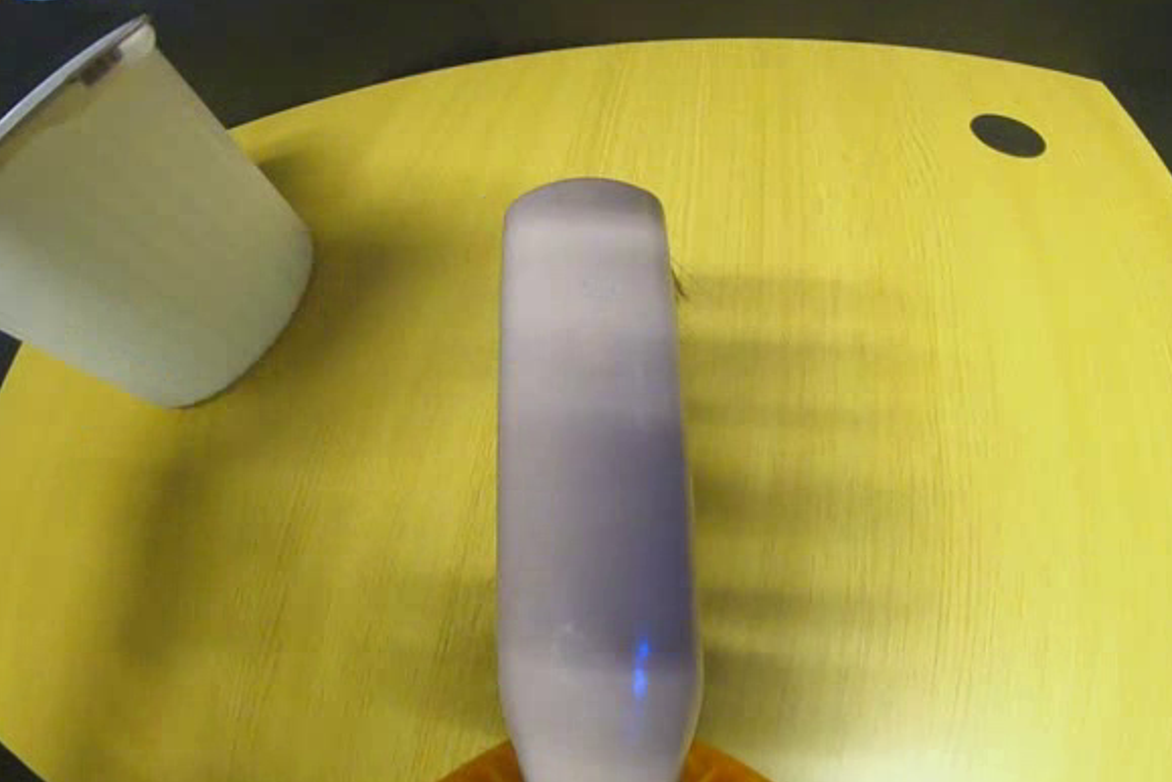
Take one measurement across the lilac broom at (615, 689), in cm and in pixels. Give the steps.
Actual size ~ 3.3 cm
Edges: (501, 695), (699, 686)
Apparent size = sqrt((699 - 501)**2 + (695 - 686)**2) = 198 px
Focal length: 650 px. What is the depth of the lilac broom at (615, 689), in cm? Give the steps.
Depth = focal length * actual size / apparent size = 650 * 3.3 / 198 = 10.8 cm
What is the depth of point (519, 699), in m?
0.101
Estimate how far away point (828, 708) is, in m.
0.189
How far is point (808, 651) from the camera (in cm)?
19.6
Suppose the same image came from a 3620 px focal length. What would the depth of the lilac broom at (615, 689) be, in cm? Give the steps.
Depth = focal length * actual size / apparent size = 3620 * 3.3 / 198 = 60.3 cm
